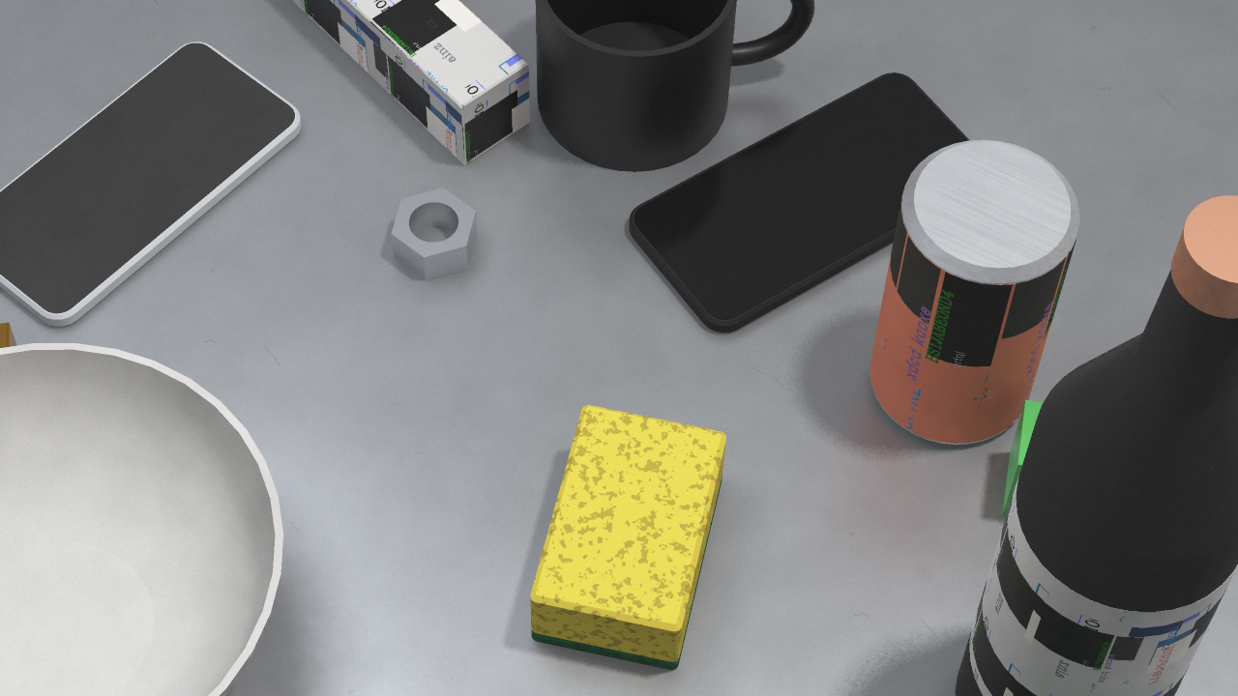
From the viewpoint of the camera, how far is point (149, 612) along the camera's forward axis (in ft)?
3.07

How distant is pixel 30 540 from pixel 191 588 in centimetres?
6.9

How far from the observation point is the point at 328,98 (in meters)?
1.08

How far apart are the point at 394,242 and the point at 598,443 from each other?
0.14 m

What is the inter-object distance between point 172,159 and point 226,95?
4.1 cm

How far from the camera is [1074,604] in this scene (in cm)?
78.9

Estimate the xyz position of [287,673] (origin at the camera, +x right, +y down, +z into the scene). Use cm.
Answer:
(-12.6, 12.3, 92.7)

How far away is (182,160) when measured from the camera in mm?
1049

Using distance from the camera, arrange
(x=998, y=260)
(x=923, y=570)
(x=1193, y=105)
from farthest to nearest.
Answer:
(x=1193, y=105) > (x=923, y=570) > (x=998, y=260)

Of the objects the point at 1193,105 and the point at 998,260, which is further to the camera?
the point at 1193,105

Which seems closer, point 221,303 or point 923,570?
point 923,570

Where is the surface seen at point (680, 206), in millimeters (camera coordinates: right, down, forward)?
(26, -60, 1040)

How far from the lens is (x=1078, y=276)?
103.4cm

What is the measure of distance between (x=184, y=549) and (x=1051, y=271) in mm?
346

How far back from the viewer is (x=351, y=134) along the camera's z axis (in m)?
1.07

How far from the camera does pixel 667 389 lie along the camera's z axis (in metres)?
1.00

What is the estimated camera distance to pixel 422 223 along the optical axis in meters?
1.04
